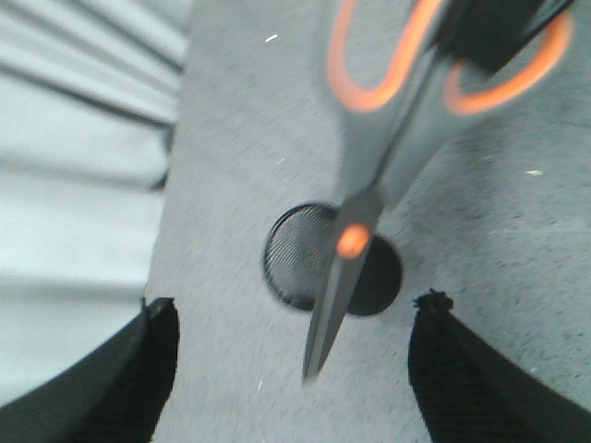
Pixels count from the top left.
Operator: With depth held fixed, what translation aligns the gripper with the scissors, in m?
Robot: It needs 0.037 m right and 0.035 m up.
